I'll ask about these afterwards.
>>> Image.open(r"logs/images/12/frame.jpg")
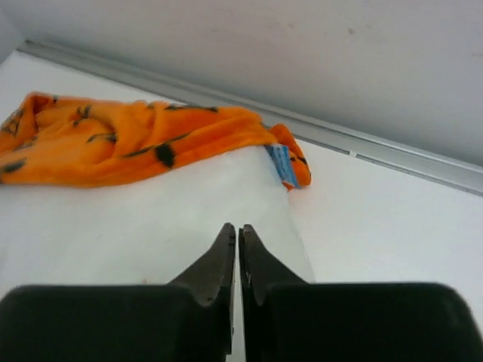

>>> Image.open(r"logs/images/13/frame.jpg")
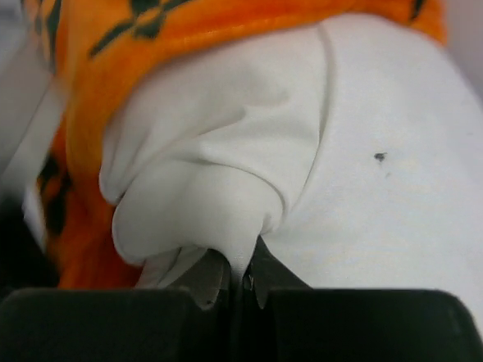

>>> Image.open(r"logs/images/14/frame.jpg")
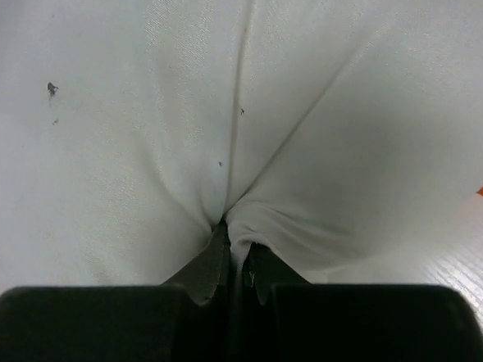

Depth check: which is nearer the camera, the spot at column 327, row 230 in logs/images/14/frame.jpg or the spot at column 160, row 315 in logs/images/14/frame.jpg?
spot at column 160, row 315 in logs/images/14/frame.jpg
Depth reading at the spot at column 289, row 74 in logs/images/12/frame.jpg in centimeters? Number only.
47.4
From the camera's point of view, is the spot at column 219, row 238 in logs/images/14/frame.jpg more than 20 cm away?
no
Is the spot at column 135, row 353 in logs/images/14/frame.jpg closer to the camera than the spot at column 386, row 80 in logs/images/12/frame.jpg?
yes
